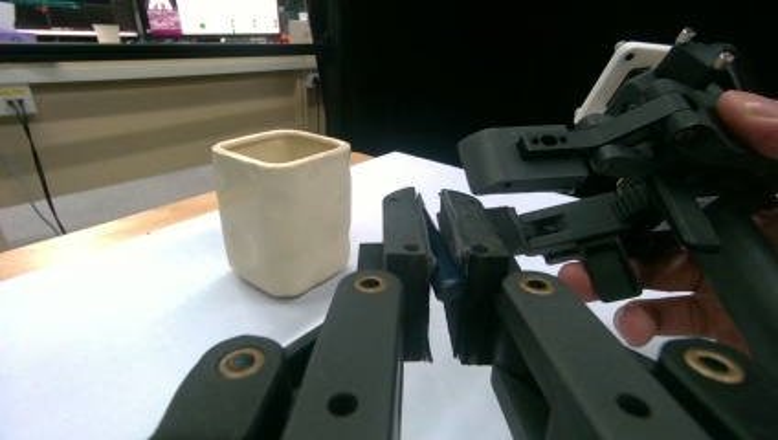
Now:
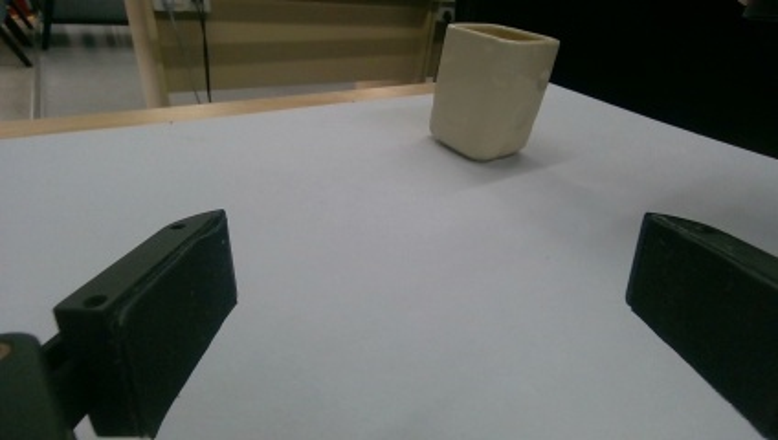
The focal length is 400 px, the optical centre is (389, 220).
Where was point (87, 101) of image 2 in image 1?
out of view
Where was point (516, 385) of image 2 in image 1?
out of view
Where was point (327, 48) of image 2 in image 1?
[191, 130]
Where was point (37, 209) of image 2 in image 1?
out of view
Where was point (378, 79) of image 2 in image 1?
hidden
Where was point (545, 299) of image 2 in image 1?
out of view
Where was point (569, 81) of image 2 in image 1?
[434, 134]
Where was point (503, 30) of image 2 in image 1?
[294, 135]
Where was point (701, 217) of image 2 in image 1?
hidden
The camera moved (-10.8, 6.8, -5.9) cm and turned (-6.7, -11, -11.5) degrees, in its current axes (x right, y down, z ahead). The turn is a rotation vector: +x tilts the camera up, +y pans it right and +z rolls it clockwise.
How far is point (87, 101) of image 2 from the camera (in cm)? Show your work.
In image 1: out of view, so can't triangulate
Depth: about 210.6 cm
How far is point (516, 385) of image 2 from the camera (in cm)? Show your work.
In image 1: out of view, so can't triangulate
Depth: about 18.3 cm
